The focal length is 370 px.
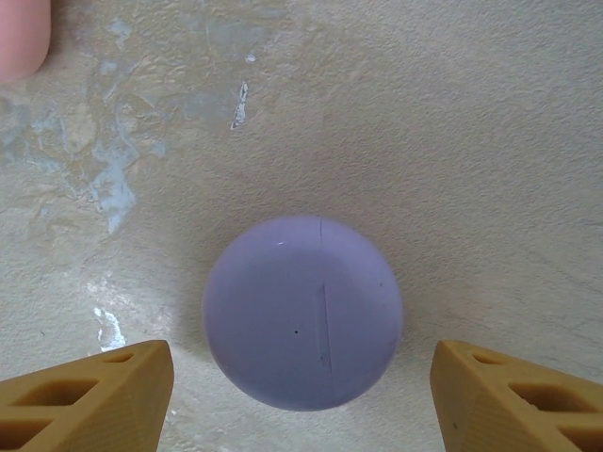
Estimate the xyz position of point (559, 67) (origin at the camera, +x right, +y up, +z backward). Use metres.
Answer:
(0.063, 0.038, -0.089)

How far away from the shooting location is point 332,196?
3.90 inches

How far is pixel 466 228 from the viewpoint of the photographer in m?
0.10

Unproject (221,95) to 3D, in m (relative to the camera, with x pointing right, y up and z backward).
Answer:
(-0.020, 0.034, -0.097)

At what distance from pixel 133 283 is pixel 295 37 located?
0.08 meters

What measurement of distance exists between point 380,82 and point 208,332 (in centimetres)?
7.5

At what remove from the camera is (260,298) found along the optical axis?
8.4 cm

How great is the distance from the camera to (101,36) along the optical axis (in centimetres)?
9.8

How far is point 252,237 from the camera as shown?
0.09 m

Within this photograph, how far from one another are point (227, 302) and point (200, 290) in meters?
0.03

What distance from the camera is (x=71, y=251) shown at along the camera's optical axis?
109 millimetres

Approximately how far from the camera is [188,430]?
0.379ft

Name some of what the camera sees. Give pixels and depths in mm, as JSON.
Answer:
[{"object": "round purple case", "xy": [303, 312], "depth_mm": 84}, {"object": "mottled beige table", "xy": [470, 141], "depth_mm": 94}, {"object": "pink case", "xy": [22, 37], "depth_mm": 87}]

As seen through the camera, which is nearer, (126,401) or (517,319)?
(126,401)

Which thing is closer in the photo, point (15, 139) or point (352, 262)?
point (352, 262)

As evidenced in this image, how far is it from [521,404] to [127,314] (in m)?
0.10

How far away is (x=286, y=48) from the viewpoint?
0.308 feet
